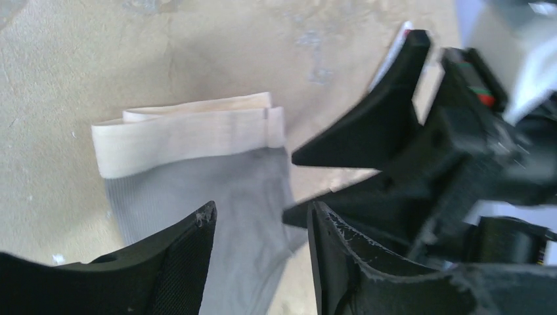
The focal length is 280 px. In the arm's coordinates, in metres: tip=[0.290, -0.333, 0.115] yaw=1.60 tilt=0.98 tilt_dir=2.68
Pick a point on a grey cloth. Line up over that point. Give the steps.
Grey cloth: pixel (242, 180)
Going straight down, the gripper lands at: (199, 189)
Offset right in the image: about 0.040 m
Offset up in the image: about 0.006 m
Image right, in the arm's axes = (cos(yaw), sin(yaw)) = (cos(1.60), sin(1.60)) = (-0.029, 1.000)
Image up, in the arm's axes = (-sin(yaw), cos(yaw)) = (-1.000, -0.029)
Move = offset right * image right + offset up * image up = 0.040 * (-0.029, 1.000) + 0.006 * (-1.000, -0.029) = (-0.007, 0.040) m
Target = tip + move = (0.290, -0.333) + (-0.007, 0.040) = (0.283, -0.293) m
Length of the move = sqrt((-0.007)^2 + 0.040^2) = 0.041 m
Already lined up (within 0.02 m)? 0.041 >= 0.02, so no
